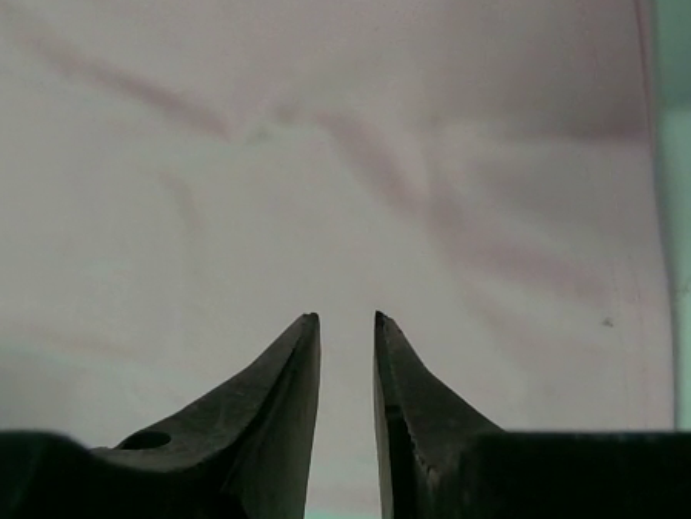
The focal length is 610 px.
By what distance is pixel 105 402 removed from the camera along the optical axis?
0.339 m

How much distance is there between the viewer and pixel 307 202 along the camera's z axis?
21.1 cm

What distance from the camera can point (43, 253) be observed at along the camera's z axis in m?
0.273

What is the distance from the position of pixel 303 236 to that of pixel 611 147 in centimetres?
10.8

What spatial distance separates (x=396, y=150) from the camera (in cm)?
18.8

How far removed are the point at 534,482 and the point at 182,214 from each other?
216mm

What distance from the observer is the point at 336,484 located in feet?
1.070

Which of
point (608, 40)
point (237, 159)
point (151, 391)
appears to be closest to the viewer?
point (608, 40)

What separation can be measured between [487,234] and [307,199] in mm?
63

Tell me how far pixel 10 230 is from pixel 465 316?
0.657 ft

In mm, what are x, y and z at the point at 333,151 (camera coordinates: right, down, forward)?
(-4, -35, 195)

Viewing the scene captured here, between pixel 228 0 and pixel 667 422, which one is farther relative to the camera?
pixel 667 422

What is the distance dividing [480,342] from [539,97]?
99 millimetres

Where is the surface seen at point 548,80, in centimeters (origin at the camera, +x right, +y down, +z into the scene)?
(5.5, -4.8, 16.0)

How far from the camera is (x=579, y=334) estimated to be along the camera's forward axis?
212mm

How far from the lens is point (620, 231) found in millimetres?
182

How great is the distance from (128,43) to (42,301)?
0.514 ft

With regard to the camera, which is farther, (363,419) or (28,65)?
(363,419)

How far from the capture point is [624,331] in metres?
0.206

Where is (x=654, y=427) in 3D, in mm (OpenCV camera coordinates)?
(120, 65, 230)

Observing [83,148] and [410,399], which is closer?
[410,399]

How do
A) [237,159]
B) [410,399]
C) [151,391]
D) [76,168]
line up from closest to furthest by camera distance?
[410,399], [237,159], [76,168], [151,391]

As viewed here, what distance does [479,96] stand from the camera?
0.169 meters
